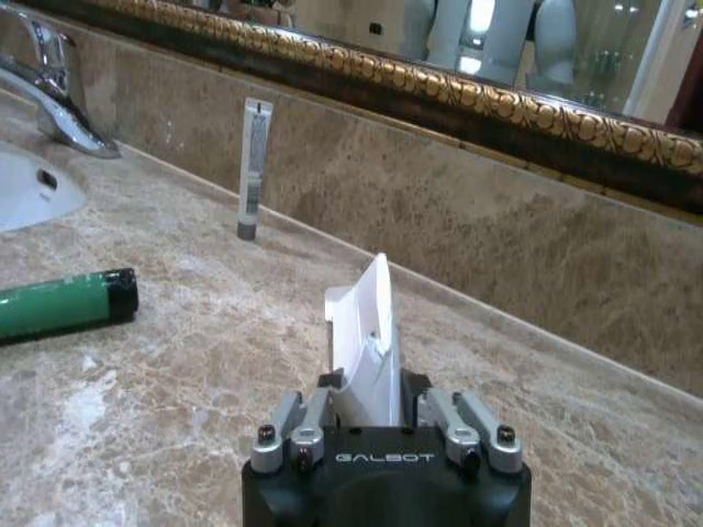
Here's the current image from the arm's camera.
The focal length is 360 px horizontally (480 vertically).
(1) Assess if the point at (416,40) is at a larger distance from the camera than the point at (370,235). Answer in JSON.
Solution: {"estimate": true}
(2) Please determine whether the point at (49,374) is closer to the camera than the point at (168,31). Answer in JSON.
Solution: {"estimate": true}
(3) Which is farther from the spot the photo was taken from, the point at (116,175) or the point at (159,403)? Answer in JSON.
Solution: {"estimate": "point at (116,175)"}
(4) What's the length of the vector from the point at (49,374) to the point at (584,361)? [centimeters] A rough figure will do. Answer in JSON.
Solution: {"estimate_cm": 44}
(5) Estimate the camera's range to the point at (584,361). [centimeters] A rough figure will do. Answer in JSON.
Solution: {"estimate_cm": 37}
